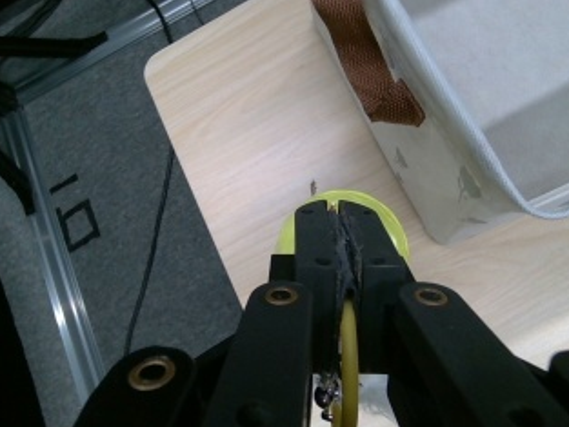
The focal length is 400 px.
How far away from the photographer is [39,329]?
3.763 feet

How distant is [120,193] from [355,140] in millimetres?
943

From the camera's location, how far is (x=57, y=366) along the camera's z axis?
1.119 m

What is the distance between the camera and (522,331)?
0.326 metres

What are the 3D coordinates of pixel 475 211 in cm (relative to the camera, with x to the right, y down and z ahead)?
(10.4, -0.1, 21.0)

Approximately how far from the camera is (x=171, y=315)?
1.067 meters

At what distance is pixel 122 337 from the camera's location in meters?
1.092

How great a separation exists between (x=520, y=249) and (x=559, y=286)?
0.137 feet

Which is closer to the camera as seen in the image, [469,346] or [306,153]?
[469,346]

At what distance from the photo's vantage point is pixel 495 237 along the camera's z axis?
341 mm

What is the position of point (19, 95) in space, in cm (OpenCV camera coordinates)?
(-84.6, -37.7, 128.1)

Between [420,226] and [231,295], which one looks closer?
[420,226]

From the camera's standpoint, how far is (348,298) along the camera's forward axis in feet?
0.296

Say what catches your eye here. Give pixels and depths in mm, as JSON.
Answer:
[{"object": "brown strap handle", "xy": [368, 69], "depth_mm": 235}]

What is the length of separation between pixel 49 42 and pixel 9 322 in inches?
31.48

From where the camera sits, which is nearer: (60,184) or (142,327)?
(142,327)

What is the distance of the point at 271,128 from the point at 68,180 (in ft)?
3.347

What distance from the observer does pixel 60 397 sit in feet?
3.619
